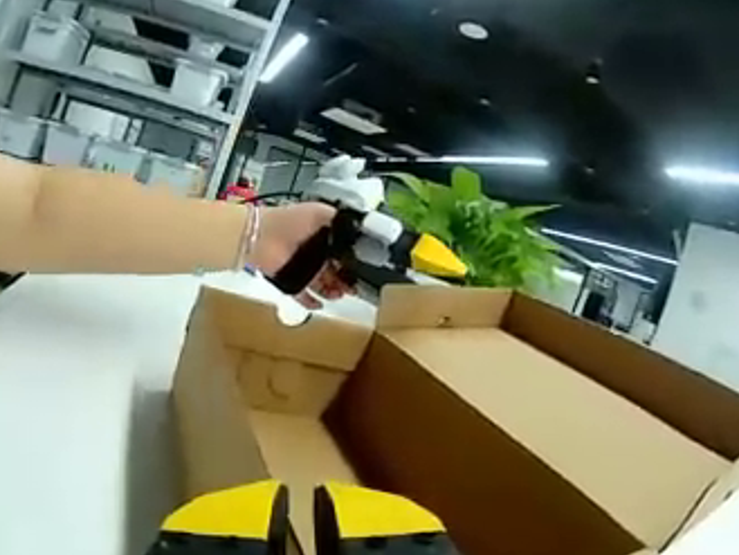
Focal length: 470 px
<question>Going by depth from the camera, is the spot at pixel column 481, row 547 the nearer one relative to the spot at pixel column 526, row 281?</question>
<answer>yes</answer>
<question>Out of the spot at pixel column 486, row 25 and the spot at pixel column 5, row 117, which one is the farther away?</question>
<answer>spot at pixel column 486, row 25</answer>
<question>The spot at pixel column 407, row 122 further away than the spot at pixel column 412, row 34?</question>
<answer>yes</answer>
